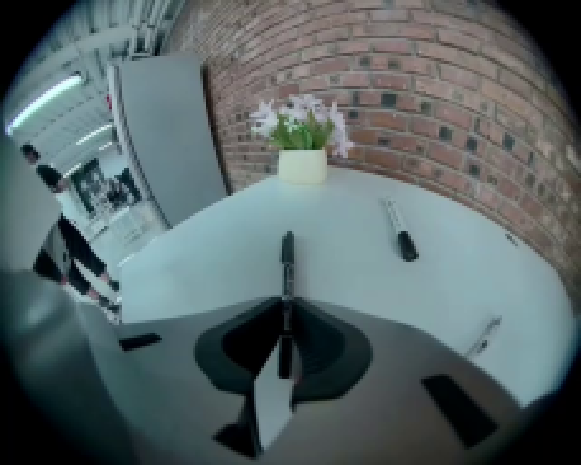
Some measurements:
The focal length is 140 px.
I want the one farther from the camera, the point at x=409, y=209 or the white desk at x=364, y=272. The point at x=409, y=209 lies farther out.
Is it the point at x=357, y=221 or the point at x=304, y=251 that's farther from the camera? The point at x=357, y=221 lies farther out.
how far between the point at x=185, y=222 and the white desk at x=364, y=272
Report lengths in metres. About 0.311 metres.
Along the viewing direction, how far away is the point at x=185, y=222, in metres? Depth: 0.236 metres.
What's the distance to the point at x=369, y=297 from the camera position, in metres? Its depth is about 0.113 metres.
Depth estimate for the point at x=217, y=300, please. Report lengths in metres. Somewhere near 0.123 metres.
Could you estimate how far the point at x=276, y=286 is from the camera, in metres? The camera is 0.132 metres from the point at x=276, y=286.
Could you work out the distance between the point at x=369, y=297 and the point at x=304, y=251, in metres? 0.088 metres
